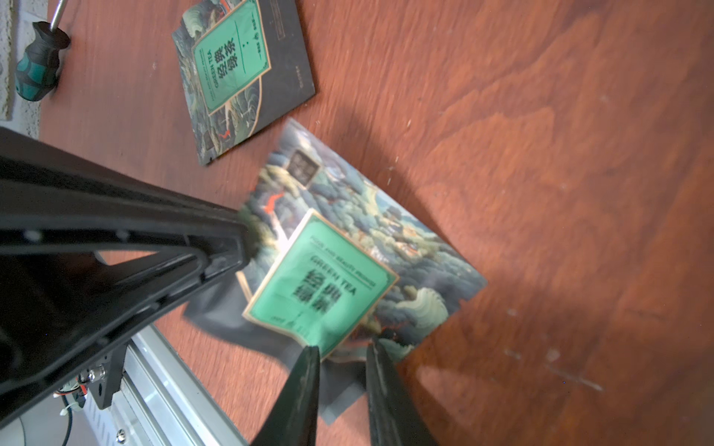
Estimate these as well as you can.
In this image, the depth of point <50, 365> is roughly 3 inches.
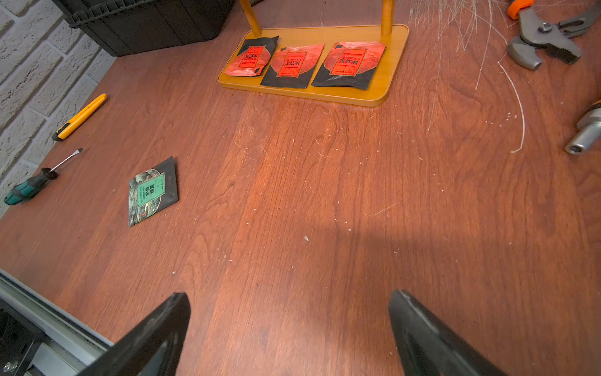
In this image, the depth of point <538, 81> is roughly 9 inches.
